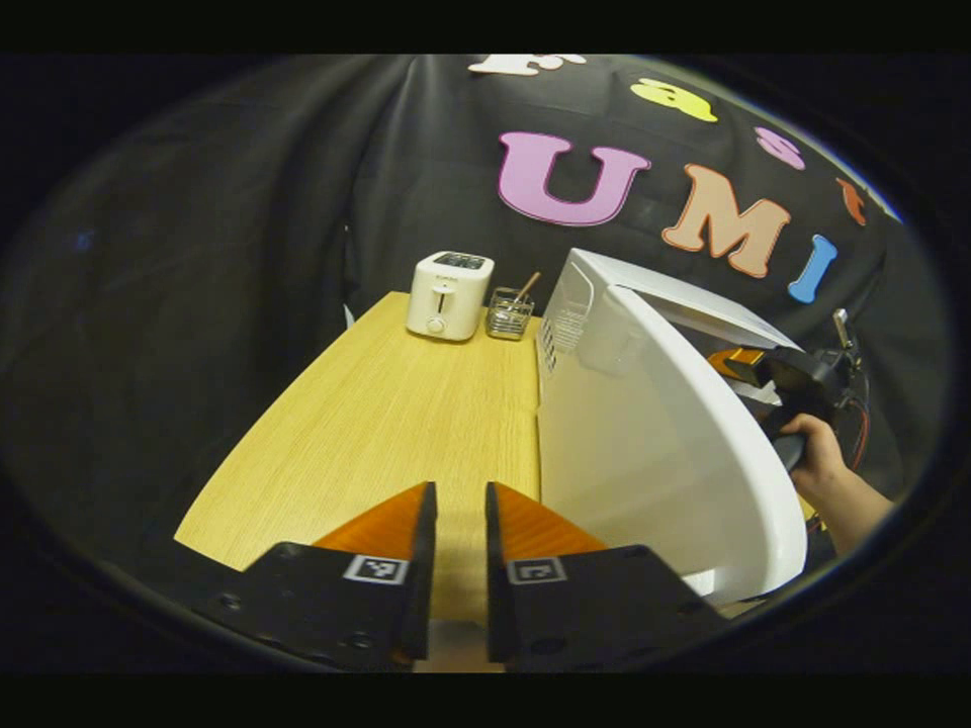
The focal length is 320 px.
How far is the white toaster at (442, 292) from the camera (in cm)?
55.0
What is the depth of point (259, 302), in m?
0.483
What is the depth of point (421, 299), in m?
0.533
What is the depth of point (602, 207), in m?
0.573
